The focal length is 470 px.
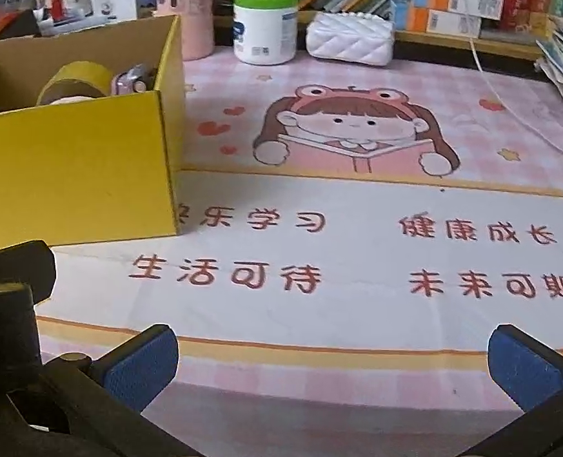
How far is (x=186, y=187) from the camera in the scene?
42.9 cm

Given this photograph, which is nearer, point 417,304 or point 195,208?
point 417,304

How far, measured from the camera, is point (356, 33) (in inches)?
25.55

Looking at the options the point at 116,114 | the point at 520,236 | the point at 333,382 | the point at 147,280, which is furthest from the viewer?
the point at 520,236

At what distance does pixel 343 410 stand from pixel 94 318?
17.4 cm

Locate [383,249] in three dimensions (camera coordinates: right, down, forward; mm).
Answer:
(78, 16, 365)

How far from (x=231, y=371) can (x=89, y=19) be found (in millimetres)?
900

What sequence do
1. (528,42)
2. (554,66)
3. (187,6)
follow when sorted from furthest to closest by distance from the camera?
(528,42), (187,6), (554,66)

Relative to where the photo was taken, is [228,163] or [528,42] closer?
[228,163]

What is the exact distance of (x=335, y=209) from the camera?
1.323 ft

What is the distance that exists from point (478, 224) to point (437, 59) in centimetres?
46.4

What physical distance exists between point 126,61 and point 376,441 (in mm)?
439

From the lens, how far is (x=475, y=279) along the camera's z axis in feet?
1.108

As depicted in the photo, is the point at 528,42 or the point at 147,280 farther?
the point at 528,42

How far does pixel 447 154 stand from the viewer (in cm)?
48.2

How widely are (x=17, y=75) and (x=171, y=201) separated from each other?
28.8cm

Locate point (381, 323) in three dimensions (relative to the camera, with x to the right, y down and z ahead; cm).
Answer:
(6.5, 6.3, 30.8)

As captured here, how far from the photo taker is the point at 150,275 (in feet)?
1.119

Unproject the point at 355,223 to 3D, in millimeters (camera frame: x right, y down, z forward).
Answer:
(60, -4, 390)

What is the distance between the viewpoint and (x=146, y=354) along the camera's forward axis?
0.116 metres

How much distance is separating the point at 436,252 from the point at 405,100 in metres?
0.294

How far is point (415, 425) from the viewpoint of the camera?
24.9 cm

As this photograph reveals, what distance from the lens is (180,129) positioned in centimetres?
45.5
